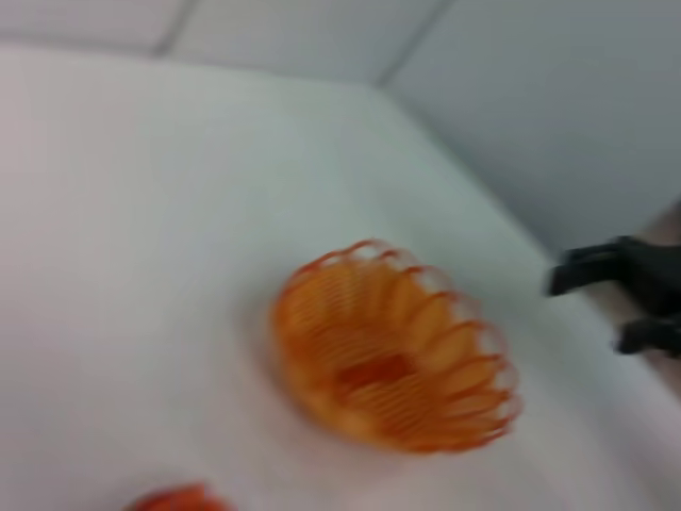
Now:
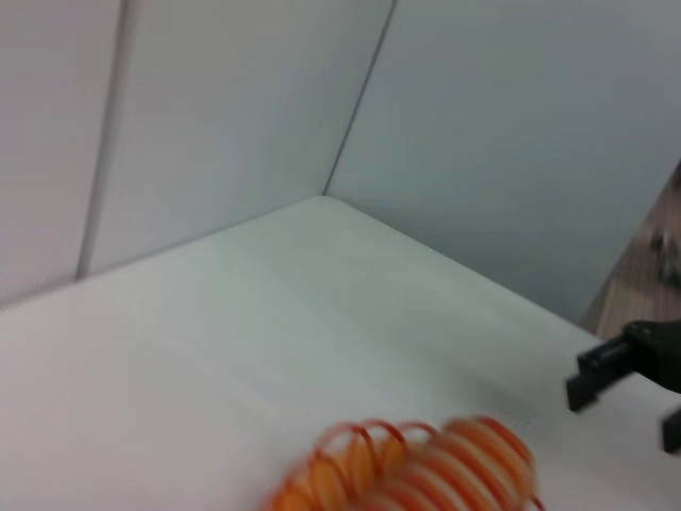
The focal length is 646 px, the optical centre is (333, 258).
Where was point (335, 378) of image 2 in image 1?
[355, 223]
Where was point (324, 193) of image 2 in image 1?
[383, 84]
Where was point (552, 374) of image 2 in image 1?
[531, 302]
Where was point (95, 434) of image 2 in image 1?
[157, 172]
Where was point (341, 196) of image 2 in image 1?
[398, 92]
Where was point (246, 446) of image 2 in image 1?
[272, 236]
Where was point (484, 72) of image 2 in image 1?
[577, 19]
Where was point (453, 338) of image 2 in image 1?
[459, 240]
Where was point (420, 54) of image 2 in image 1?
out of view
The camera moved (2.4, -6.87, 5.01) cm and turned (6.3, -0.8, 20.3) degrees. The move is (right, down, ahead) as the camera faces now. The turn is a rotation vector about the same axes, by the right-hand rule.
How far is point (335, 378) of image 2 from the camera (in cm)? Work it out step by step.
In image 1: (355, 223)
Lens distortion: small
Corrected for the turn = (355, 223) rotated by (-6.3, 0.8, -20.3) degrees = (363, 286)
Parallax in y = 286 − 378 = -92 px
Pixels from centre = 286 − 258 = 28 px
Depth = (focal length × move down − pixels from centre × move ahead) / parallax = (646 × (-6.87) − 28 × 5.01) / (-92) = (-4438.02 − 140.28) / (-92) = -4578.3 / (-92) = 49.8 cm
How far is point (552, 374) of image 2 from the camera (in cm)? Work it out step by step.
In image 1: (531, 302)
Lens distortion: small
Corrected for the turn = (531, 302) rotated by (-6.3, 0.8, -20.3) degrees = (558, 299)
Parallax in y = 299 − 374 = -75 px
Pixels from centre = 299 − 258 = 41 px
Depth = (focal length × move down − pixels from centre × move ahead) / parallax = (646 × (-6.87) − 41 × 5.01) / (-75) = (-4438.02 − 205.41) / (-75) = -4643.43 / (-75) = 61.9 cm
